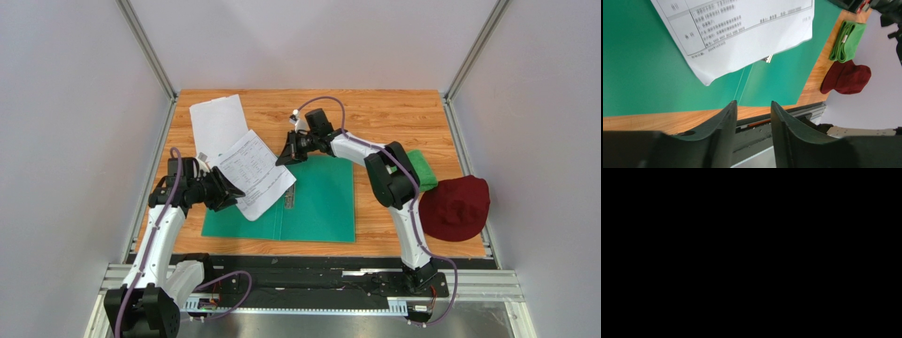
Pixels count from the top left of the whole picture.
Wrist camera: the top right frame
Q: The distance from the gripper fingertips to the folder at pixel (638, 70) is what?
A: ~14.6 centimeters
